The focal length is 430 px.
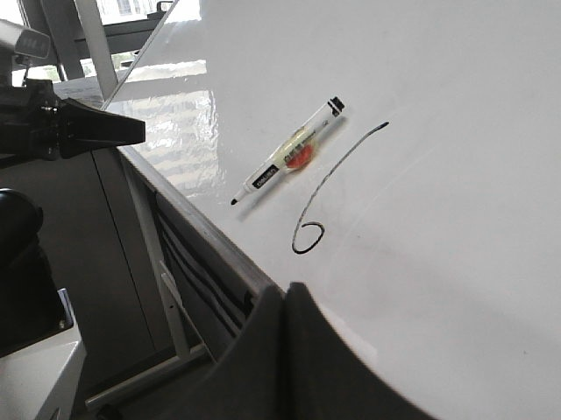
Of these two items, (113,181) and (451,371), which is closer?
(451,371)

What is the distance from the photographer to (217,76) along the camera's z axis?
0.607 meters

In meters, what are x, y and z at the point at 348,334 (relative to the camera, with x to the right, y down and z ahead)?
(0.043, 0.090, 0.288)

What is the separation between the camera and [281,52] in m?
0.517

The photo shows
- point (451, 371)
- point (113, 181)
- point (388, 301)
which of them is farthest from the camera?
point (113, 181)

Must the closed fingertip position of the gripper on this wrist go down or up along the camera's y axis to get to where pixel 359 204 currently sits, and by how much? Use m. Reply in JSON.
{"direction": "up", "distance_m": 0.029}

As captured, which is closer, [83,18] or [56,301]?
[56,301]

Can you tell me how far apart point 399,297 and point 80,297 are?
3.525ft

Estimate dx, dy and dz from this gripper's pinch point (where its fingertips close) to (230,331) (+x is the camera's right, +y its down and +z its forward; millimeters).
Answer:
(-55, 102, 326)

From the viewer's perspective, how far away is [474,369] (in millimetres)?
232

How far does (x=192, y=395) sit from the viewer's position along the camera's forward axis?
0.067 m

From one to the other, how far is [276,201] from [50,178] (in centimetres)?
78.9

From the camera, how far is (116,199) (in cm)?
108.4

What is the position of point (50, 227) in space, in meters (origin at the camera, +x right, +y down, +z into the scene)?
(-0.557, 0.064, 1.032)

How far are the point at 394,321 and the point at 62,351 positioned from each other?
37.2cm

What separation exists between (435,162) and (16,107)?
33.3 cm

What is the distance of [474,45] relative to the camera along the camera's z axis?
1.076ft

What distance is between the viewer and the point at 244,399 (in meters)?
0.065

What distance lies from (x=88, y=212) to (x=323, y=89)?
83.3 centimetres

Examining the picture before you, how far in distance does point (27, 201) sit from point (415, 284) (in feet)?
1.321

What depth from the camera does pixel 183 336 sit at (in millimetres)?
1348

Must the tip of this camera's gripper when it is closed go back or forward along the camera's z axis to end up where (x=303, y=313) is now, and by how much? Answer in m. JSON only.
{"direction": "back", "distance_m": 0.023}

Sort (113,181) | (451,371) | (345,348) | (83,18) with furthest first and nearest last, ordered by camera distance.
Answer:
1. (113,181)
2. (83,18)
3. (451,371)
4. (345,348)

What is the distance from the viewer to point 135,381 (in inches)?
51.91

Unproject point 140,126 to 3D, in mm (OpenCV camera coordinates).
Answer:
(-137, -71, 411)

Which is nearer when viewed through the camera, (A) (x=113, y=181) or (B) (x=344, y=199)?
(B) (x=344, y=199)

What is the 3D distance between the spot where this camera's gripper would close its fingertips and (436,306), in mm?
172
